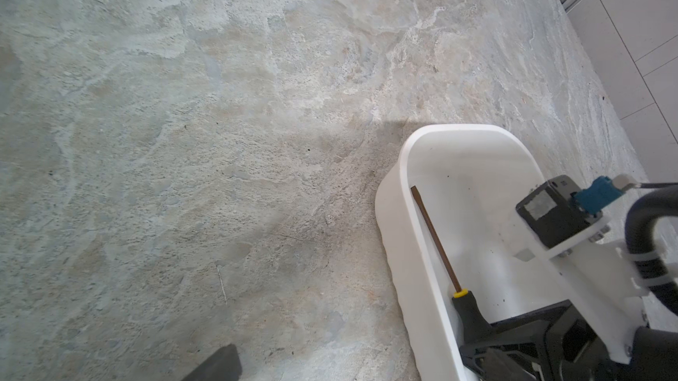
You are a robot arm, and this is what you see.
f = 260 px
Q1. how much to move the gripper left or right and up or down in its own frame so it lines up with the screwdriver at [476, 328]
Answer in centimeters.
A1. right 8.9, down 10.0

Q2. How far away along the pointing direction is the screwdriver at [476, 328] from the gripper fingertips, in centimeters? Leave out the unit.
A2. 8.4

